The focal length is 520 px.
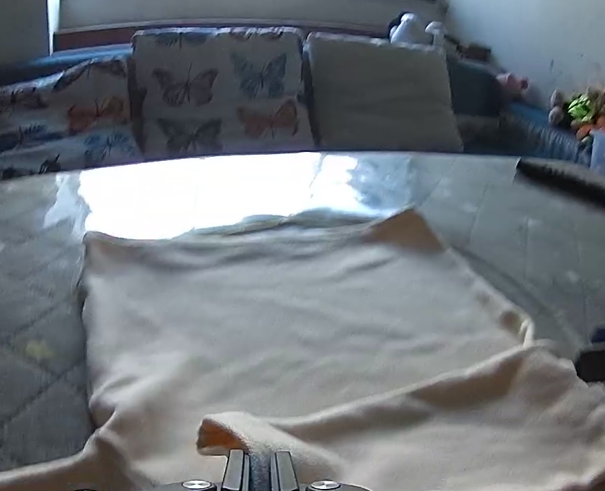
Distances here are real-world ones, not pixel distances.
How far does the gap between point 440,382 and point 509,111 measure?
2.21m

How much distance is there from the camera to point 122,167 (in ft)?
1.87

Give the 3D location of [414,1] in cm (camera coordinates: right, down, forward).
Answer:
(67.4, -146.5, 274.9)

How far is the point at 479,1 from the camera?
2.51 metres

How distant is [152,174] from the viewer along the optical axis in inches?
21.78

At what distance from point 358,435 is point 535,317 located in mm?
191

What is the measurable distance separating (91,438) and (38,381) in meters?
0.07

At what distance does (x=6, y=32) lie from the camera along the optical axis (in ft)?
5.27

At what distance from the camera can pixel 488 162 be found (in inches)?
28.49

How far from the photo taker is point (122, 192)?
0.50 metres

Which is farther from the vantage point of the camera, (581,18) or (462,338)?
(581,18)

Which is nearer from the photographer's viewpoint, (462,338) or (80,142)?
(462,338)

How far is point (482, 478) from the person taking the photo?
209 millimetres

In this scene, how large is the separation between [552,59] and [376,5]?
1.04 metres

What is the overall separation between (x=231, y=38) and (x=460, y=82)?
3.334ft

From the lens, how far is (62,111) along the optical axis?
1.56 metres

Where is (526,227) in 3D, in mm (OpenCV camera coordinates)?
(236, -26, 507)

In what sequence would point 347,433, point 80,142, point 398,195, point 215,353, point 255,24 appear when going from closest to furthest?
point 347,433 < point 215,353 < point 398,195 < point 80,142 < point 255,24

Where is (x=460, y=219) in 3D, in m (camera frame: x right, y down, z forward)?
(0.160, -0.031, 0.504)

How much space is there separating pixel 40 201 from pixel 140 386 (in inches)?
12.71

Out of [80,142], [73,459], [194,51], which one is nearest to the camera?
[73,459]

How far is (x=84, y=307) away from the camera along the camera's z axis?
29.3 cm
